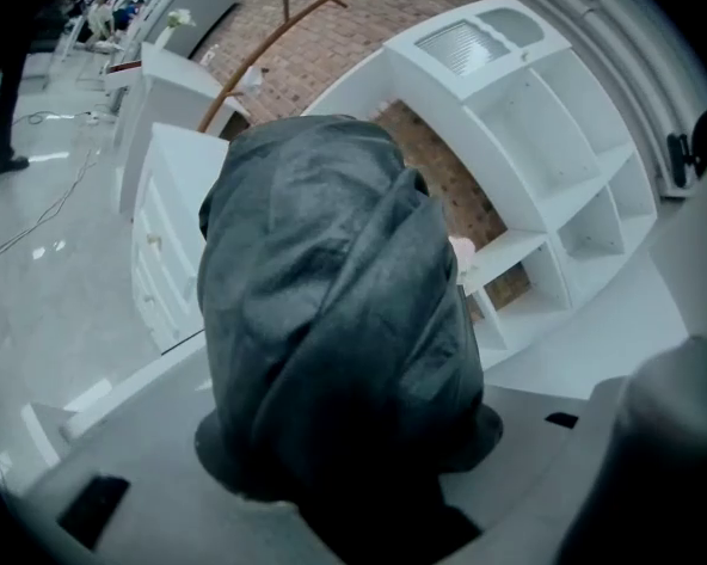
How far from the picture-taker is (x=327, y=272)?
0.206 feet

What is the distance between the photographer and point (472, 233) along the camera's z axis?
658 mm

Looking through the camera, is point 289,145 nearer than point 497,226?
Yes

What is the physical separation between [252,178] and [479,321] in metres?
0.874

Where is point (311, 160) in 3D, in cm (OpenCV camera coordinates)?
(-1.8, -5.1, 6.6)

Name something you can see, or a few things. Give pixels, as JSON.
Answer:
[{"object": "white drawer cabinet", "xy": [159, 240]}, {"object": "folded dark grey umbrella", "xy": [340, 301]}]

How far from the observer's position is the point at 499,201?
1.617 ft

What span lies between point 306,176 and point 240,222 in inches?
1.28

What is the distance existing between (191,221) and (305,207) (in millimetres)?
236

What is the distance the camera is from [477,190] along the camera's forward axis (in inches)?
23.60

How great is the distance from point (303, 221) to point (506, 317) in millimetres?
822

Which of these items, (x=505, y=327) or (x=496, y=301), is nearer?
(x=505, y=327)

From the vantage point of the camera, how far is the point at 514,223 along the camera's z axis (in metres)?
0.491

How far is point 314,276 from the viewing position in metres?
0.062

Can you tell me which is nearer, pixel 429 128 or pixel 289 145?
pixel 289 145

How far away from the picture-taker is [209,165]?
25.4 centimetres

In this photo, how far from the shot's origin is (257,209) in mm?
63

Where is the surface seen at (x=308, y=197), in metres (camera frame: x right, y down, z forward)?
(-0.017, -0.032, 0.063)
